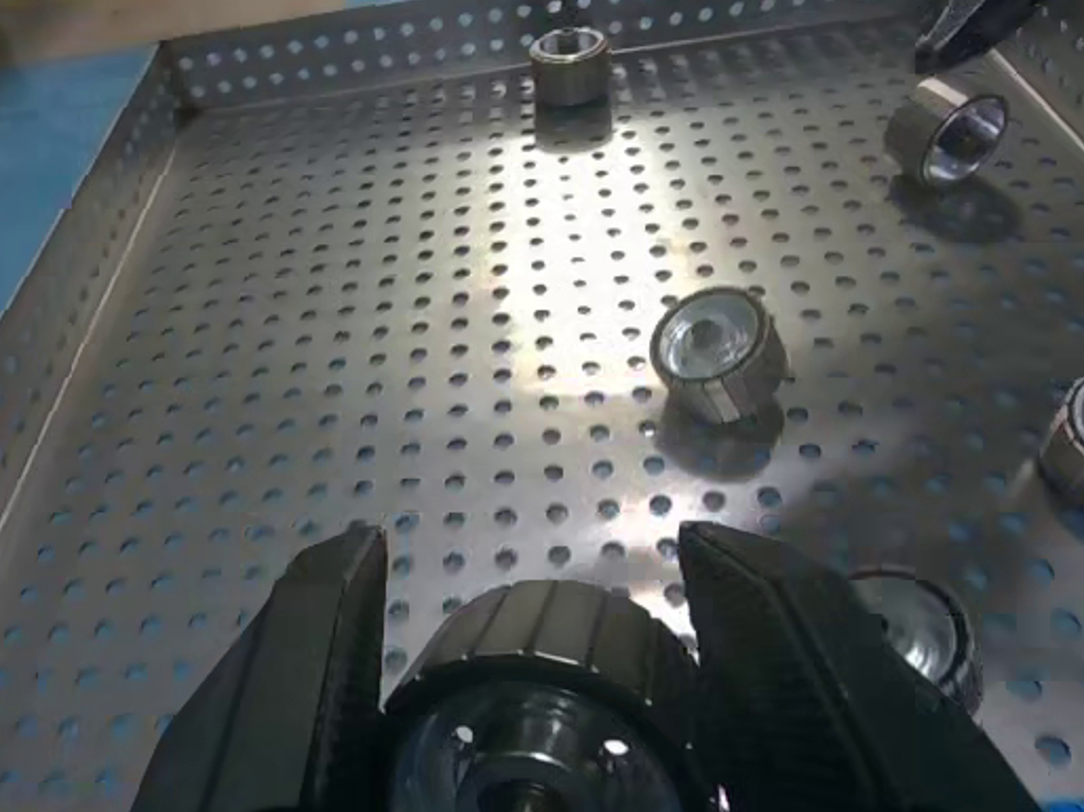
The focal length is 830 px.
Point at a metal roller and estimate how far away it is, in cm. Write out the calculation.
Pixel: (718, 353)
Endpoints: (687, 298), (753, 413)
Span in the image = √((753 - 687)² + (413 - 298)²) = 133 px
True span ≈ 4.0 cm
Depth = focal length · true span / span in the image = 830 · 4.0 / 133 = 25.0 cm
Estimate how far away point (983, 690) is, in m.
0.187
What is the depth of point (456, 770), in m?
0.089
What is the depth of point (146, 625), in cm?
24.5
